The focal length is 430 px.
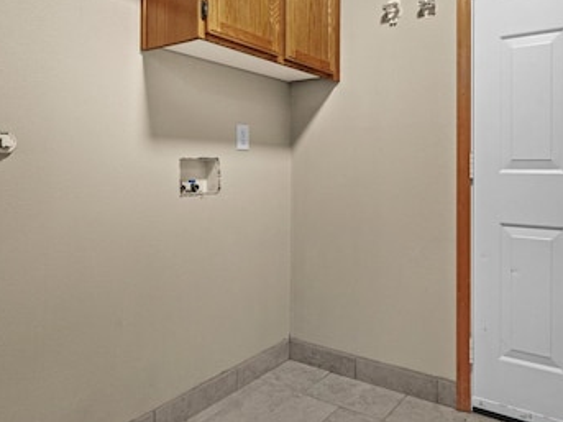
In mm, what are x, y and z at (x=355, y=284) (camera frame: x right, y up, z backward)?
(404, -378, -2212)

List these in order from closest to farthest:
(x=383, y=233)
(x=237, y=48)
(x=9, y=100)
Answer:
(x=9, y=100) < (x=237, y=48) < (x=383, y=233)

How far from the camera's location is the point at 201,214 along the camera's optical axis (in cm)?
203

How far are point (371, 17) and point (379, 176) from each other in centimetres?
80

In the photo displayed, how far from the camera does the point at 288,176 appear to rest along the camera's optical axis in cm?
244

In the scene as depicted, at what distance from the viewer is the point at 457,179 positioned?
1802 millimetres

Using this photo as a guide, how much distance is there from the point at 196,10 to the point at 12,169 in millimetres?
778

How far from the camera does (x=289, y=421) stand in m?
1.91

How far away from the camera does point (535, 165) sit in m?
1.59

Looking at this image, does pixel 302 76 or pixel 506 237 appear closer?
pixel 506 237

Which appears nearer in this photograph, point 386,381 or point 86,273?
point 86,273

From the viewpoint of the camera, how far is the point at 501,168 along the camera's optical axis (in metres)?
1.68

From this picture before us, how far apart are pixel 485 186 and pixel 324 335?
1.19m

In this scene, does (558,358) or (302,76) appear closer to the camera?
(558,358)

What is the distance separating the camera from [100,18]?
163 cm

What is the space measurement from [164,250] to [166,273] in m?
0.10

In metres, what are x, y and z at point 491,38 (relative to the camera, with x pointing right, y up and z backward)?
(0.91, 0.74, -1.66)

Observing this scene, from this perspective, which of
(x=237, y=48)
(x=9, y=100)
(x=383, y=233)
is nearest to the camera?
(x=9, y=100)

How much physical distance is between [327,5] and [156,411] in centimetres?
198

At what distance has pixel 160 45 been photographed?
170cm

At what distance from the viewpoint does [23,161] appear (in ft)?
4.93

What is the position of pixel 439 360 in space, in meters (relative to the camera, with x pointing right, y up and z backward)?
(0.75, -0.69, -1.93)

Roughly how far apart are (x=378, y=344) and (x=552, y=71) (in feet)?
4.92
